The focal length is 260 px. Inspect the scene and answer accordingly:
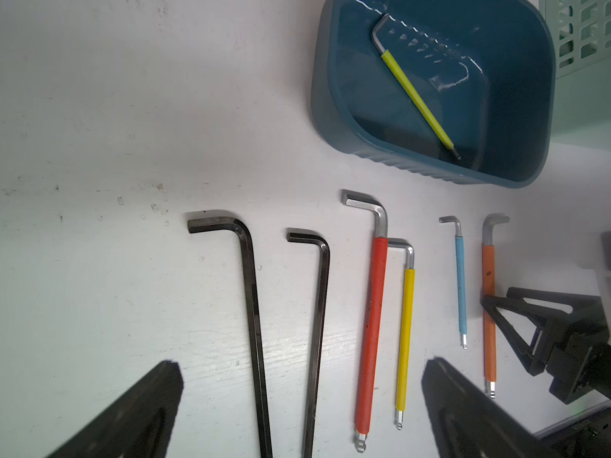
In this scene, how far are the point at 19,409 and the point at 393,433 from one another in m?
0.317

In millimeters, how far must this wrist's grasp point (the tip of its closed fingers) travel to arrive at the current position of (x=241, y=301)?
133

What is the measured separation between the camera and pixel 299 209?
0.768 ft

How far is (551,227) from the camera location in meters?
0.369

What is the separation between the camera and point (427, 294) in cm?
29.0

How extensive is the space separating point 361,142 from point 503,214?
264 millimetres

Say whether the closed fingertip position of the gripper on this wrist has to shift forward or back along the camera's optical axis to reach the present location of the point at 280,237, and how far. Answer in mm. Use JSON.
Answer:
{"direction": "forward", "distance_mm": 133}

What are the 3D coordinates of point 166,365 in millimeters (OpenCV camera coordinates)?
(-47, 44, 88)

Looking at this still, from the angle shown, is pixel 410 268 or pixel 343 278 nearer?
pixel 343 278

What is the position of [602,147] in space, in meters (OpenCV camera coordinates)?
(0.458, -0.119, 0.398)

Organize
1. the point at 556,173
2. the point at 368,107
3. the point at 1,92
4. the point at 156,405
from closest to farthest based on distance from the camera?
the point at 156,405, the point at 1,92, the point at 368,107, the point at 556,173

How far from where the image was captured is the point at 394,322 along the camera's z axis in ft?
0.902

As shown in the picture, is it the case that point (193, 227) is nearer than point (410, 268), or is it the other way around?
point (193, 227)

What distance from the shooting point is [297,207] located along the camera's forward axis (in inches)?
9.19

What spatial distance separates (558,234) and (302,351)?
406 mm

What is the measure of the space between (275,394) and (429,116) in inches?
11.78

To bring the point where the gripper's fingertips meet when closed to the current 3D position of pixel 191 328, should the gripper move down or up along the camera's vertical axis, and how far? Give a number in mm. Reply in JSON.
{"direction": "down", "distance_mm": 25}

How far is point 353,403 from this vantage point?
26.0 cm

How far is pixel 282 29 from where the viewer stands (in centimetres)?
22.4

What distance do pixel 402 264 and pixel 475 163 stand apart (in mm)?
150

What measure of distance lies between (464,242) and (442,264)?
0.042 metres

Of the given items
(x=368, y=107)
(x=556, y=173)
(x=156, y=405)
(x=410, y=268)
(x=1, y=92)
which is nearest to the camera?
(x=156, y=405)

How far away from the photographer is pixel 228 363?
0.708 feet

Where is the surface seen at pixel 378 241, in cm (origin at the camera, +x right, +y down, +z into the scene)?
(7.2, 1.1, 25.5)

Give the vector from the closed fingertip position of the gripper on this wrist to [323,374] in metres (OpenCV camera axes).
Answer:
(0.018, 0.081, 0.152)

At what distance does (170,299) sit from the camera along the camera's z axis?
0.652 feet

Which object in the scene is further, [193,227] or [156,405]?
[193,227]
